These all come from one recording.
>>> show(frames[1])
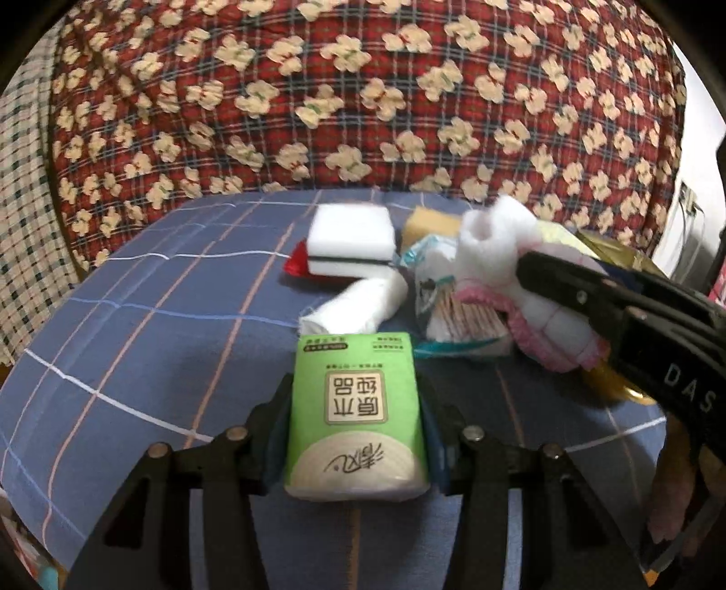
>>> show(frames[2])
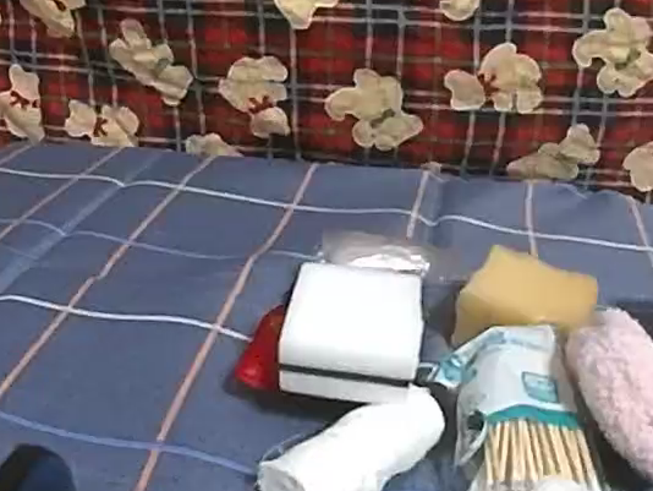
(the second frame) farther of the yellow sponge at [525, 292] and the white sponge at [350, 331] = yellow sponge
